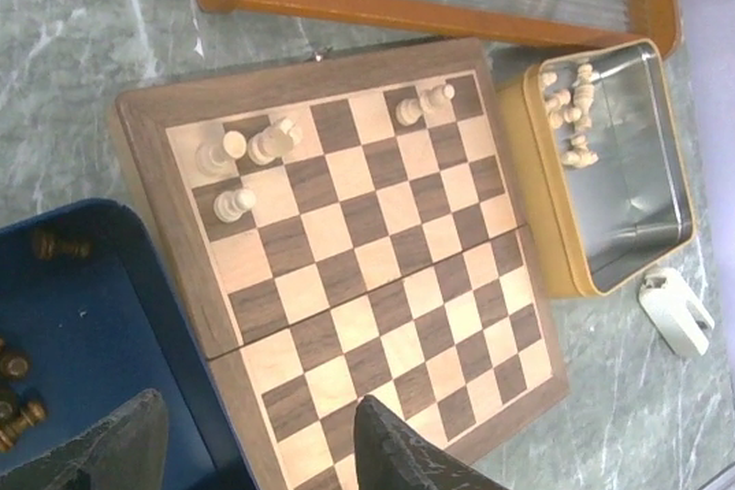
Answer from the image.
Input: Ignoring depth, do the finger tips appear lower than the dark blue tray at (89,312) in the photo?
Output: yes
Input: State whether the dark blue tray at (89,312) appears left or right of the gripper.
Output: left
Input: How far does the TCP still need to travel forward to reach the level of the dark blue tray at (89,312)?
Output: 4.7 in
